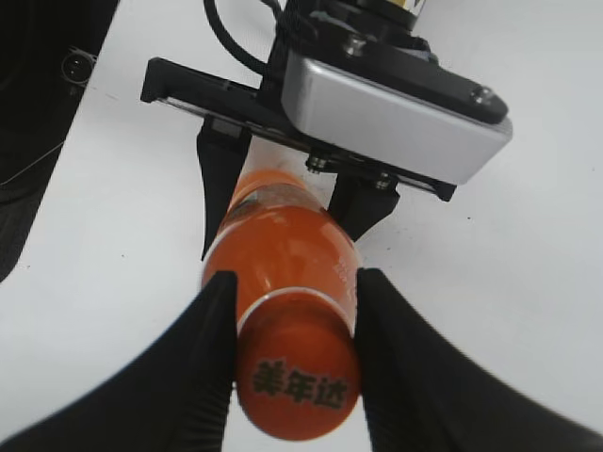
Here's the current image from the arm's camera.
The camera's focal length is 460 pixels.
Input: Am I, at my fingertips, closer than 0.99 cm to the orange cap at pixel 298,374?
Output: no
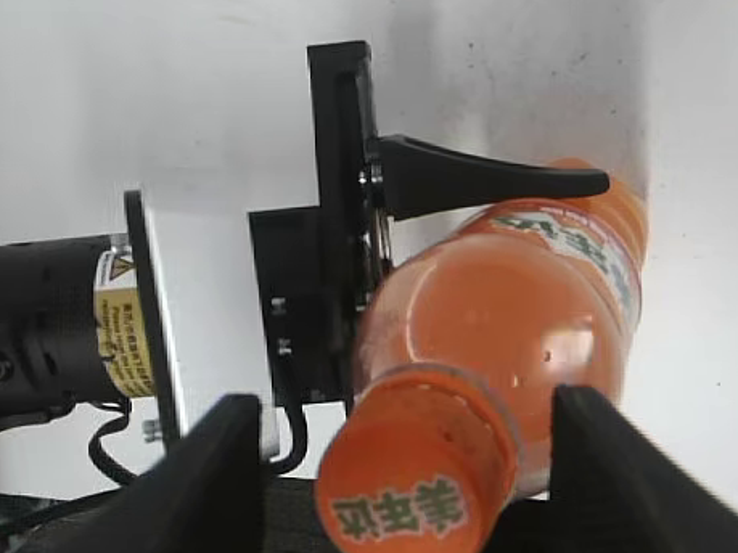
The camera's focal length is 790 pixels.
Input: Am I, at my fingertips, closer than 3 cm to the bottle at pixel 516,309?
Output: no
